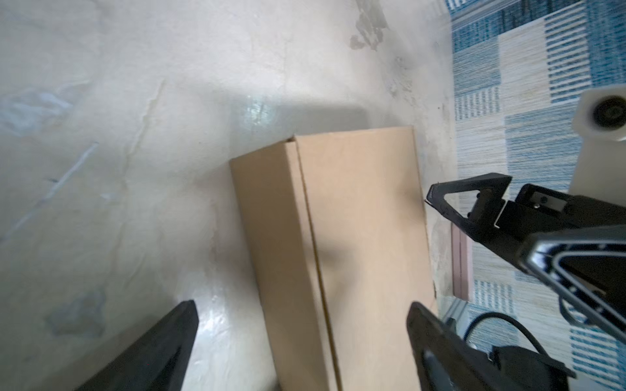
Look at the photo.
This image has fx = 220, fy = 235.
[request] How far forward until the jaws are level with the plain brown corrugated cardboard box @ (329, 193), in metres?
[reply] 0.027 metres
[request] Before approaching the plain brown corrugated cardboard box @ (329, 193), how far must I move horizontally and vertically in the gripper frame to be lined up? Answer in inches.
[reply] right by 0.5 inches, up by 1.6 inches
